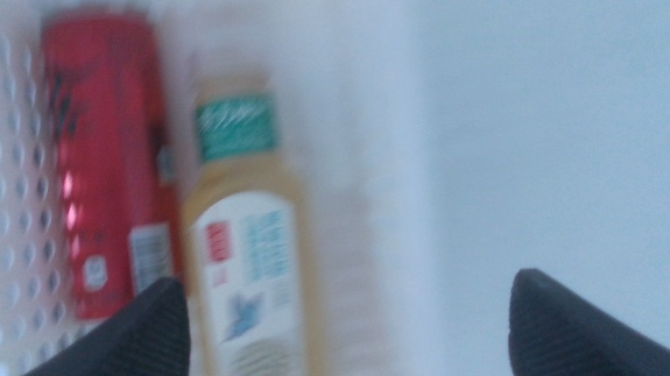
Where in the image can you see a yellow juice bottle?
(242,265)
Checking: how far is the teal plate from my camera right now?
I can't spot any teal plate.
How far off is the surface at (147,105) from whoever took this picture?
I'd estimate 25.7 cm.
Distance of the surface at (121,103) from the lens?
The camera is 24.8 cm from the surface at (121,103).
